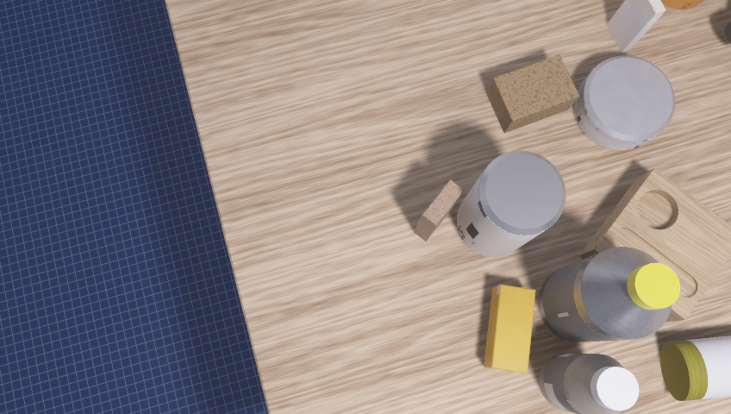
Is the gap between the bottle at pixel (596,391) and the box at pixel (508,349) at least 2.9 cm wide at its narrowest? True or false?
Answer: False
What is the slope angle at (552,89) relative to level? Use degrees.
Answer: Approx. 0°
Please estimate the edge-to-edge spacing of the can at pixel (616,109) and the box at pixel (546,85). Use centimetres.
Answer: Approx. 0.5 cm
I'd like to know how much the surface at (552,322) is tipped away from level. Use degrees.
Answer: Approx. 90°
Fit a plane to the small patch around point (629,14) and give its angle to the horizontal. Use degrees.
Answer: Approx. 90°
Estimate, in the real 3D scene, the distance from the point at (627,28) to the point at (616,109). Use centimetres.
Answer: Approx. 8.6 cm
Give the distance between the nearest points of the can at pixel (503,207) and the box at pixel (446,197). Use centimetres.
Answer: Approx. 0.6 cm
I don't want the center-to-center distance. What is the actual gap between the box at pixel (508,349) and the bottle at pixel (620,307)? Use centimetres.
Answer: Approx. 1.2 cm
